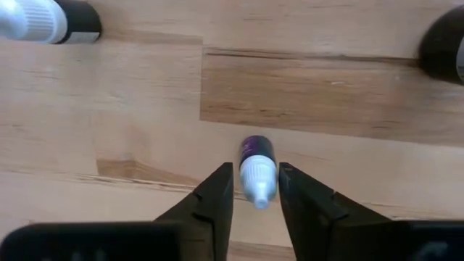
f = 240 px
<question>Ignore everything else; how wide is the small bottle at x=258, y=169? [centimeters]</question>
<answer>1.6</answer>
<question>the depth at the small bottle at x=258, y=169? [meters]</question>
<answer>0.101</answer>
